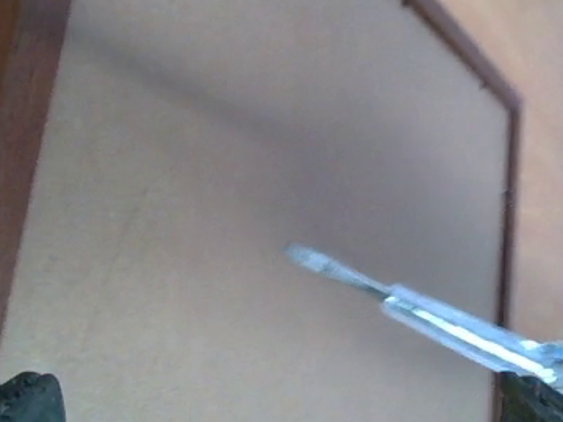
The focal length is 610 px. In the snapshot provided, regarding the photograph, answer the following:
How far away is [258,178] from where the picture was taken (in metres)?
0.26

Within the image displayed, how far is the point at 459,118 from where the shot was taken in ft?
1.43

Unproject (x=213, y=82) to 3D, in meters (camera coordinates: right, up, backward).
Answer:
(-0.026, 0.050, -0.236)

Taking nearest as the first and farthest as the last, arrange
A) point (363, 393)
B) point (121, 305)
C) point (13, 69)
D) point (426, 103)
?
point (13, 69) → point (121, 305) → point (363, 393) → point (426, 103)

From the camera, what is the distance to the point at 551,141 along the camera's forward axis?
0.65m

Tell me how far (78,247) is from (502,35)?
0.45 m

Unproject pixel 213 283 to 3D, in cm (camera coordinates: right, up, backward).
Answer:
(-2.6, -2.8, -23.6)

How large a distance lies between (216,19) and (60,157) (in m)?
0.09

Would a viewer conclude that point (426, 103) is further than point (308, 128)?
Yes

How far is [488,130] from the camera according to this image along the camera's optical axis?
1.586ft

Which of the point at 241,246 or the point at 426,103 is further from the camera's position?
the point at 426,103

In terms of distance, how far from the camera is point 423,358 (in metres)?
0.38

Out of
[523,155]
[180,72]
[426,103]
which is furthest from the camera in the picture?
[523,155]

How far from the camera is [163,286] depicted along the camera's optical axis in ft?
0.71

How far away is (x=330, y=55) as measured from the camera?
0.998 feet

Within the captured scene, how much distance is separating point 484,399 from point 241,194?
1.034 ft

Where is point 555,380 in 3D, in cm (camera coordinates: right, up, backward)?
(5.5, -3.4, -12.3)

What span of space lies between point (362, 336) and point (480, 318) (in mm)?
177

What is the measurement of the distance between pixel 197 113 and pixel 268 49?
0.06 metres

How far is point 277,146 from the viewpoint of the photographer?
10.57 inches

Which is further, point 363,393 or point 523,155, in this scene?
point 523,155

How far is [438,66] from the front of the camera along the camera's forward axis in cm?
40.8

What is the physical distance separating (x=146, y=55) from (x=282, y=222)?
97mm
